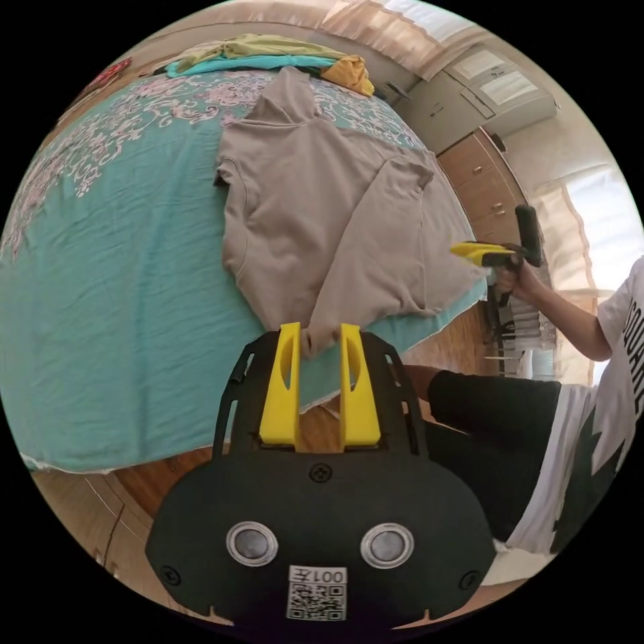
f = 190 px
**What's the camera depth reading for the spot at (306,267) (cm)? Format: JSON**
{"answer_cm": 21.6}

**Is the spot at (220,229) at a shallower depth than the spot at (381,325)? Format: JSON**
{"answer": true}

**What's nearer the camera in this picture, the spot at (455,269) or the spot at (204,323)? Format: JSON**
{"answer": "spot at (204,323)"}

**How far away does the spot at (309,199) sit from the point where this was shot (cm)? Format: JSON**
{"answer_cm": 22.8}

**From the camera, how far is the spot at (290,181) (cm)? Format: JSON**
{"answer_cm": 22.1}

